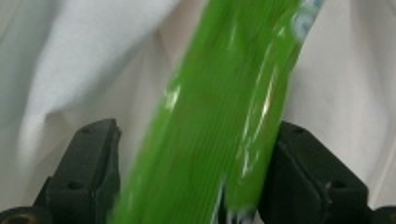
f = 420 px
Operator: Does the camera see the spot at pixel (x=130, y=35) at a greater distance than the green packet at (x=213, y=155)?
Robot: yes
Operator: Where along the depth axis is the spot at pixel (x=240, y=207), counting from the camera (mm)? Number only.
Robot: 86
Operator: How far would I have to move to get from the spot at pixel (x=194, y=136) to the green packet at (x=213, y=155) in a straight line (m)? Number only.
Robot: 0.006
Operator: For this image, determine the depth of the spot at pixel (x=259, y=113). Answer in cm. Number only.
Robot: 8.8
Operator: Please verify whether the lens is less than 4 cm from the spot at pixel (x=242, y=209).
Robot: no
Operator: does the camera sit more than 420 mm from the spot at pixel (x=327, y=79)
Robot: no
